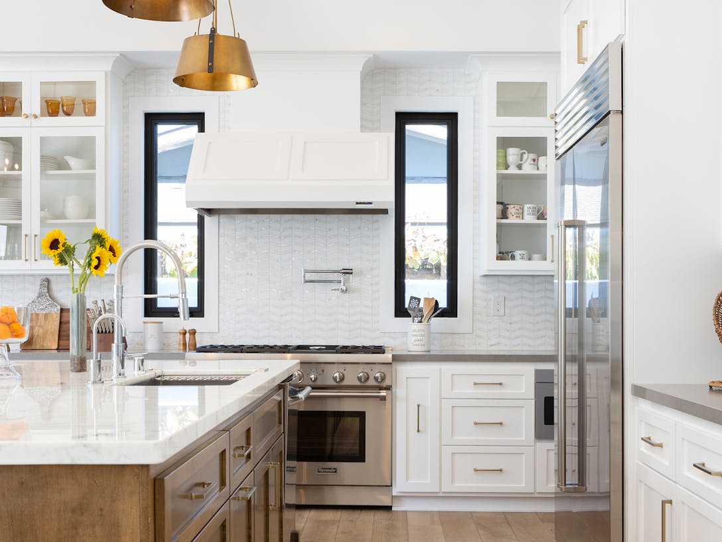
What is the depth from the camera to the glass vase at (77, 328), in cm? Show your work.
Opposite edges: (78, 293), (78, 372)
True size across the line of sight ≈ 25.2 cm
Apparent size = 372 − 293 = 79 px
Focal length ≈ 740 px
Depth = focal length × true size ÷ apparent size = 740 × 25.2 ÷ 79 = 236.1 cm
